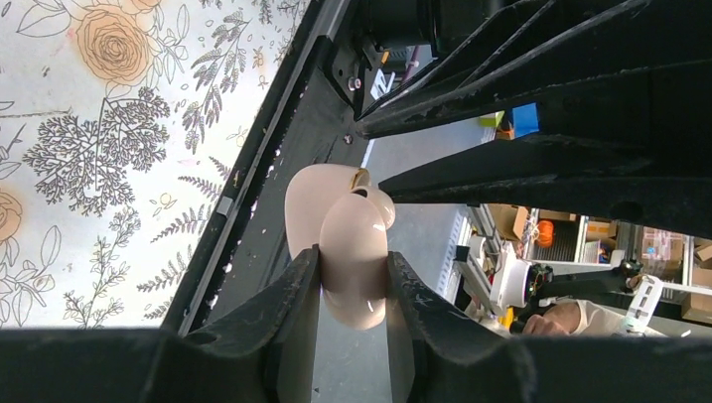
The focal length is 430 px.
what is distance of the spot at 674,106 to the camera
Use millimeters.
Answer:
It's 124 mm away.
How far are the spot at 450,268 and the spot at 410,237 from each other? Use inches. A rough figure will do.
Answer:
It comes to 8 in.
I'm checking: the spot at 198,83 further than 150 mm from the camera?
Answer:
Yes.
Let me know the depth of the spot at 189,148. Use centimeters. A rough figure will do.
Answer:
That's 28 cm.
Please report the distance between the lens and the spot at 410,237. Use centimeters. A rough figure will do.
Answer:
Roughly 60 cm from the viewpoint.
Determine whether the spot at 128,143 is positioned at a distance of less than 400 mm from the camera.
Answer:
Yes.
